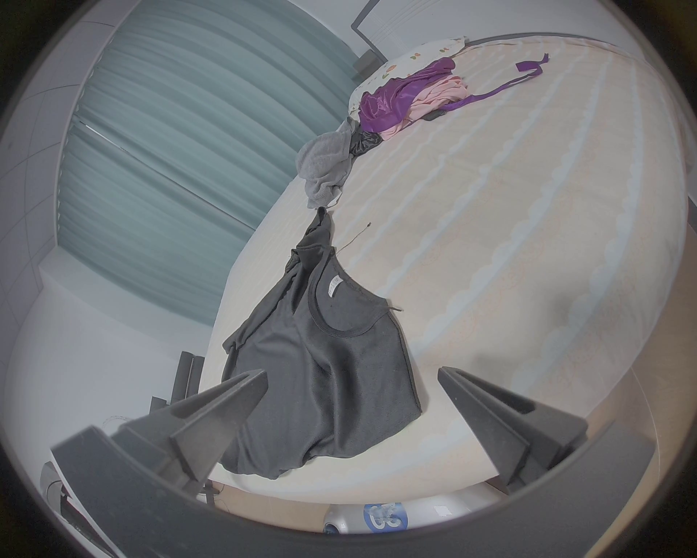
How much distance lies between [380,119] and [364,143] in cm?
8.5

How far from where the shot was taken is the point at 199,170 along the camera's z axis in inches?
44.33

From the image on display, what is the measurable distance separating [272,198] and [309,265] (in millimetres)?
1450

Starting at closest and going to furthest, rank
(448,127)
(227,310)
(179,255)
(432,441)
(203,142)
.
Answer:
(432,441) → (448,127) → (227,310) → (203,142) → (179,255)

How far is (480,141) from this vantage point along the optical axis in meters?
0.19

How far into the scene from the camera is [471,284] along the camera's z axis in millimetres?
142

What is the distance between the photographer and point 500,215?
142mm

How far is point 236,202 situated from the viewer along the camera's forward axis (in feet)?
4.58

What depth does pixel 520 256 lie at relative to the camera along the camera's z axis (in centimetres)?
11.8

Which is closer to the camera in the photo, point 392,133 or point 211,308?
point 392,133

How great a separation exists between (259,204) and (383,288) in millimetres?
1632

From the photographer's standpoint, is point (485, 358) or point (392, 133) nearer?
point (485, 358)

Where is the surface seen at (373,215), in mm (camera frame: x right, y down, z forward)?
(40, -101, 289)

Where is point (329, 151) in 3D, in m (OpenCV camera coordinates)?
(-0.050, -0.332, 0.432)

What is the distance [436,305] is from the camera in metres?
0.16

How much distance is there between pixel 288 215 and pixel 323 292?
1.754 ft

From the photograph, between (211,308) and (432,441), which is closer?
(432,441)

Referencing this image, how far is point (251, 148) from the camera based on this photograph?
1.17 metres

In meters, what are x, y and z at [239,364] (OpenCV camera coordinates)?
(-0.287, 0.223, 0.427)

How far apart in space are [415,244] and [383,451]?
0.690 ft

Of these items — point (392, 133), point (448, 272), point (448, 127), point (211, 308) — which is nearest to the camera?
point (448, 272)

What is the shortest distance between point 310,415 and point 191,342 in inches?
104.14

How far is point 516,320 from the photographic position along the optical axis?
4.14 inches
